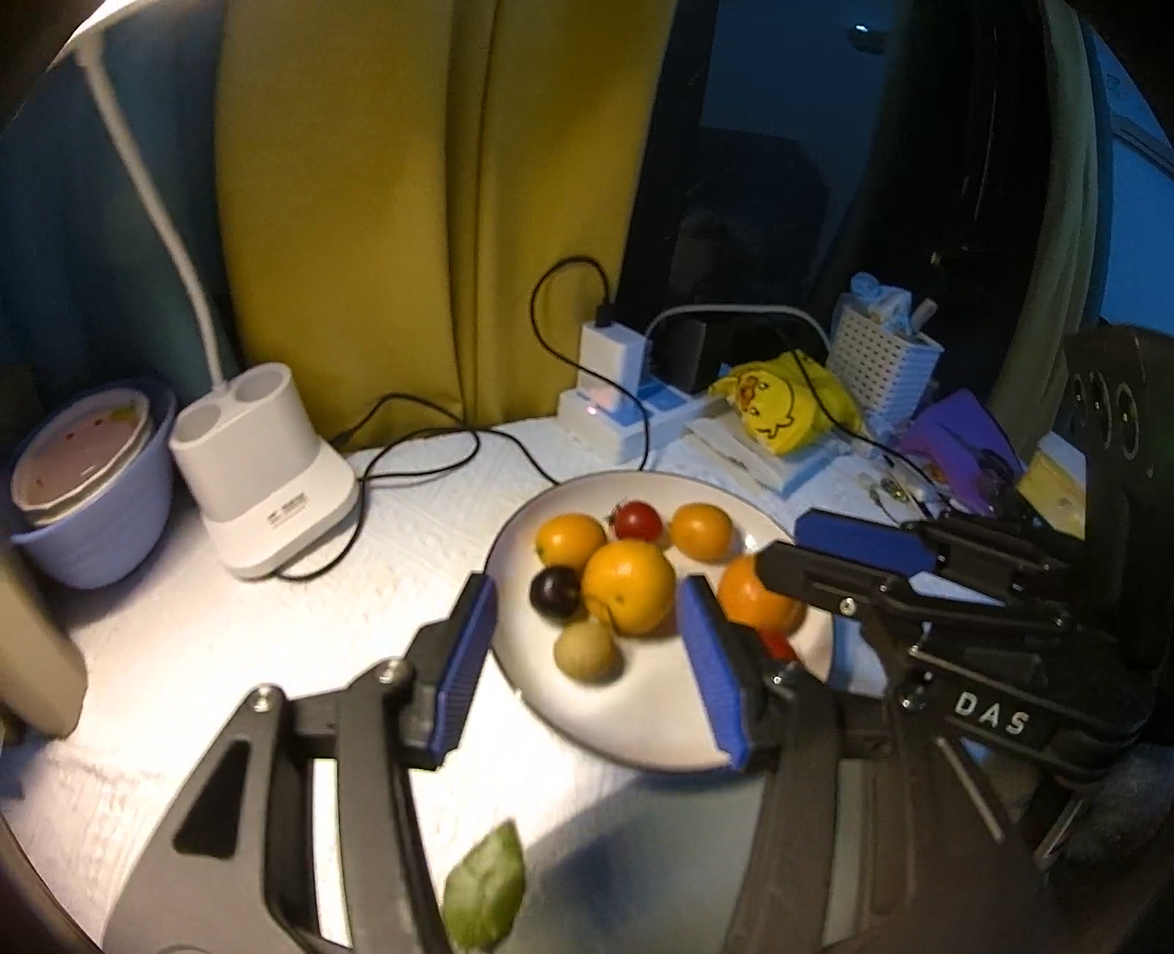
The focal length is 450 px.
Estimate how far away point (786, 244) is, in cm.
49.5
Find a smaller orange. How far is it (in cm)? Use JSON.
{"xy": [748, 604], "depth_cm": 19.9}
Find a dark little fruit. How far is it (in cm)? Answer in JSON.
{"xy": [556, 588], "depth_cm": 19.8}
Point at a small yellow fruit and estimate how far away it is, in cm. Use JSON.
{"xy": [629, 581], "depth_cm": 19.0}
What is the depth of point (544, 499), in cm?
24.4
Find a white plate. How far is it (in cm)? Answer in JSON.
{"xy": [646, 720], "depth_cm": 17.4}
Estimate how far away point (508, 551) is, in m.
0.216
